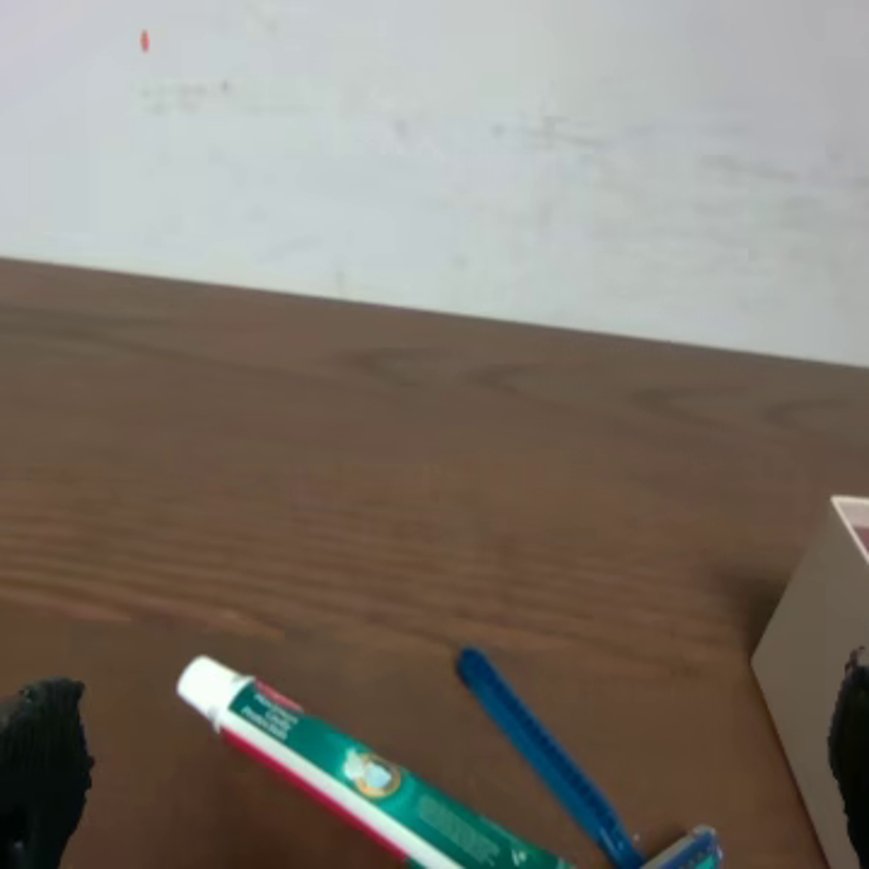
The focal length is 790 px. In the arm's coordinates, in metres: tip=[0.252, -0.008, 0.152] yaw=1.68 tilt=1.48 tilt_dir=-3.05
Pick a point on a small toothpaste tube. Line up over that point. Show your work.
Small toothpaste tube: pixel (435, 833)
Going straight down, the gripper lands: below the image
Gap right in the image ≈ 0.022 m
Gap up in the image ≈ 0.079 m
Image right, in the arm's axes = (cos(yaw), sin(yaw)) = (cos(1.68), sin(1.68)) = (-0.109, 0.994)
Image up, in the arm's axes = (-sin(yaw), cos(yaw)) = (-0.994, -0.109)
Move = gap right × image right + gap up × image up = 0.022 × (-0.109, 0.994) + 0.079 × (-0.994, -0.109) = (-0.081, 0.013) m
Goal = tip + move = (0.252, -0.008) + (-0.081, 0.013) = (0.171, 0.005) m
Distance to move = √((-0.081)² + 0.013²) = 0.082 m
Already lined up (within 0.02 m)? 0.082 ≥ 0.02, so no
